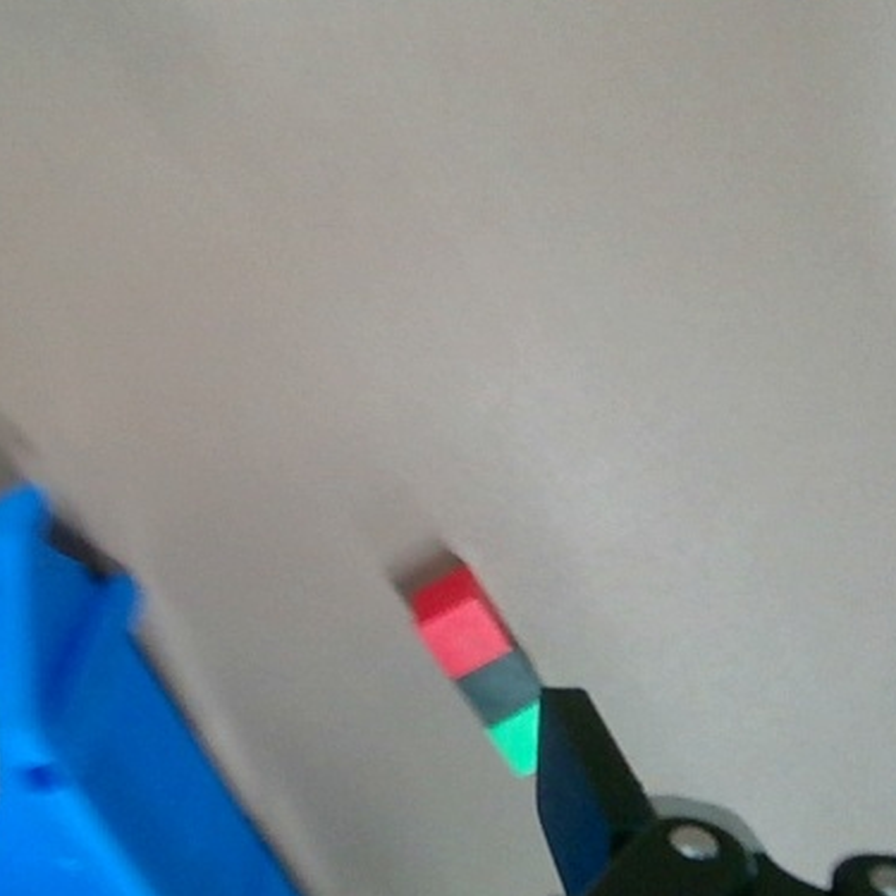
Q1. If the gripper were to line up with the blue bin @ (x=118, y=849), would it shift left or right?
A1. I'm going with left.

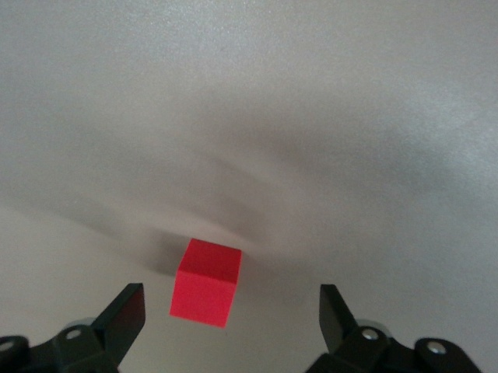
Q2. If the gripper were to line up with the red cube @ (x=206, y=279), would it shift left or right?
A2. I'm going with left.

